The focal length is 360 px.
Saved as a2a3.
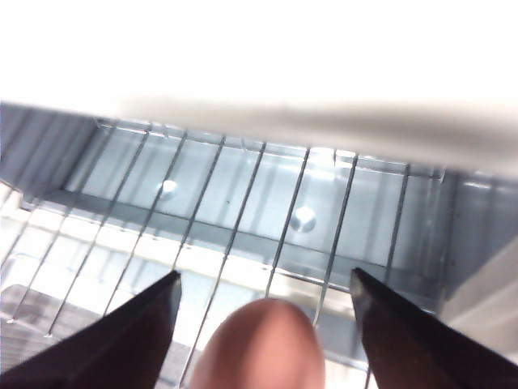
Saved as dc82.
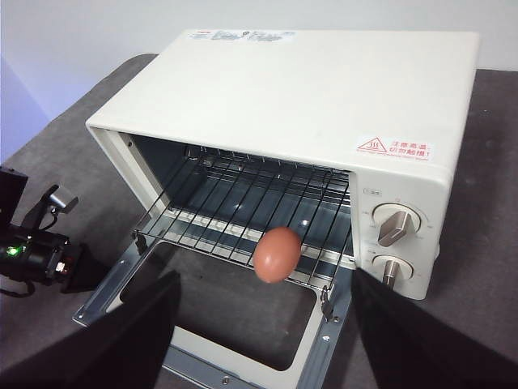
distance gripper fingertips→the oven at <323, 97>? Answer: 25 cm
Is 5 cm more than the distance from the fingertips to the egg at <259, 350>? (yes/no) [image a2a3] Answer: yes
